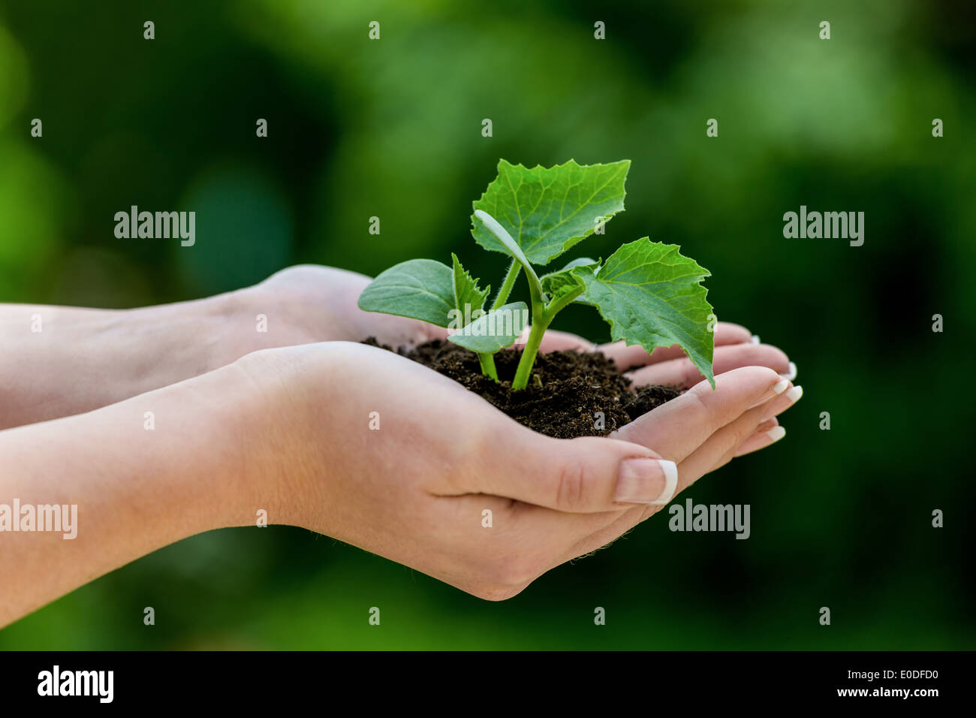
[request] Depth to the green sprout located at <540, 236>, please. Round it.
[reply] About 35 centimeters.
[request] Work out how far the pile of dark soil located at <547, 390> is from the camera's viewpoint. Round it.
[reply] It's 34 centimeters away.
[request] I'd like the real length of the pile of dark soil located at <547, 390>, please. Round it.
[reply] Around 10 centimeters long.
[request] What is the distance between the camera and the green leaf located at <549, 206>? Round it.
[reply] 35 centimeters or so.
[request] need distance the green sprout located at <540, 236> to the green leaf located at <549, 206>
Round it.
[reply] ~1 centimeter
